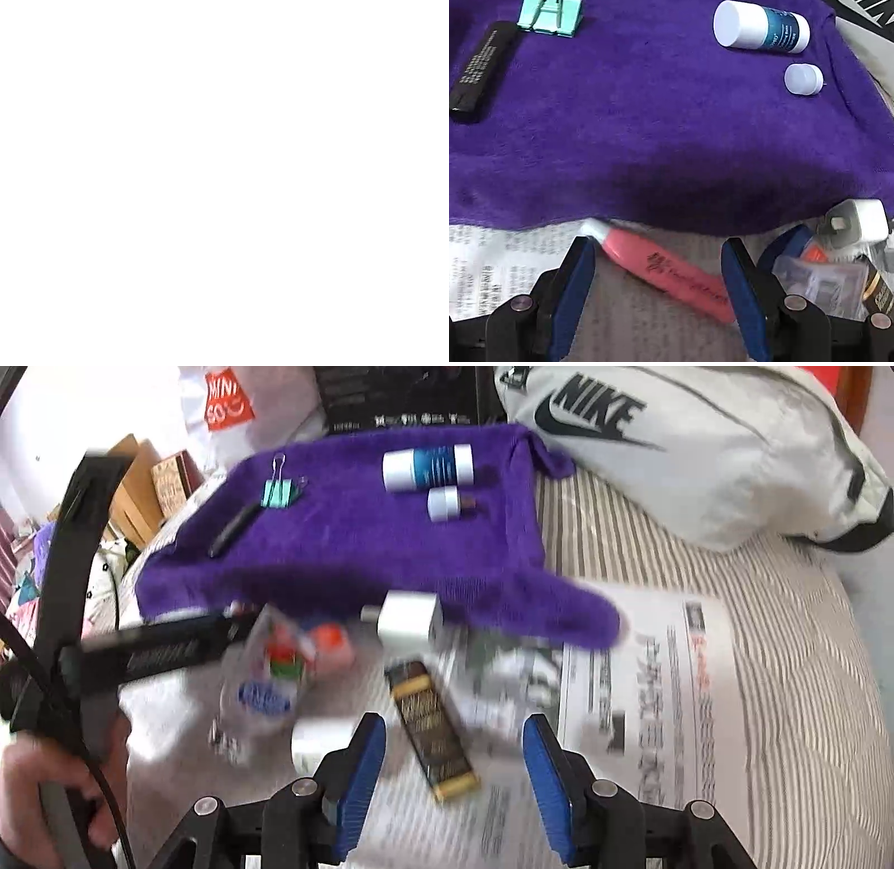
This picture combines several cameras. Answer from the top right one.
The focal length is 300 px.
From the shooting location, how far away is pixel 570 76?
16.1cm

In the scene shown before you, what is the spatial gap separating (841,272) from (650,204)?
0.076m

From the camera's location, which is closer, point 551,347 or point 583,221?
point 551,347

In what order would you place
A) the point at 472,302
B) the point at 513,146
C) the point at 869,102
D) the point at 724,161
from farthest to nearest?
the point at 869,102
the point at 724,161
the point at 513,146
the point at 472,302

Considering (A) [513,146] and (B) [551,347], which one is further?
(A) [513,146]

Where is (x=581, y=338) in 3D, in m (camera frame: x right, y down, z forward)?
(-0.036, 0.064, 0.107)

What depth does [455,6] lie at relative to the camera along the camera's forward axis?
0.474 feet

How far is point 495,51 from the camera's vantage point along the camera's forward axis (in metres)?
0.143

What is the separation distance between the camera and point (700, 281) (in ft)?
0.397

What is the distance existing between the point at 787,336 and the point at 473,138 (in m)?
0.156

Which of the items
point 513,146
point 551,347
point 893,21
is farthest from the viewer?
point 893,21

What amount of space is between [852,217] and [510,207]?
0.538 feet

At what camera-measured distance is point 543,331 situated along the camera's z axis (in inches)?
2.69

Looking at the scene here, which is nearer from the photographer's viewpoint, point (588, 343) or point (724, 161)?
point (588, 343)

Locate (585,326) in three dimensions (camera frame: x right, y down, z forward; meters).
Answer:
(-0.034, 0.059, 0.110)

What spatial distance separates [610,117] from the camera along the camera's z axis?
155mm

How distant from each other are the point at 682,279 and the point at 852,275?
0.067m

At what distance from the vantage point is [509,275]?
110 mm

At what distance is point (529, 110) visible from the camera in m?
0.144

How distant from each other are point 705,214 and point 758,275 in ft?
0.134

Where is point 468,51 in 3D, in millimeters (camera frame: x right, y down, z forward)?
(-130, -82, 150)

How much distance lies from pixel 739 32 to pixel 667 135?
9.8 cm

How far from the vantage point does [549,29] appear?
0.169 metres
